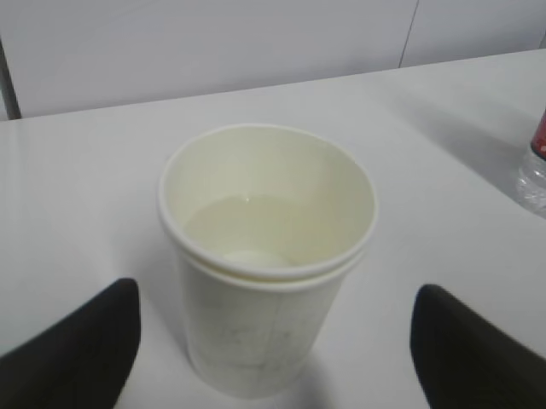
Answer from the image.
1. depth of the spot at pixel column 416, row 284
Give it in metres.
0.221 metres.
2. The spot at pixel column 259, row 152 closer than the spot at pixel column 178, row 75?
Yes.
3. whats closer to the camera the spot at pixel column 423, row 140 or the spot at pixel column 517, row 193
The spot at pixel column 517, row 193.
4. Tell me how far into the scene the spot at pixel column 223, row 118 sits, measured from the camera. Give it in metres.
0.341 metres.
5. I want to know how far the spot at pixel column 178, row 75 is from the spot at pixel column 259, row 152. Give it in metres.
0.229 metres.
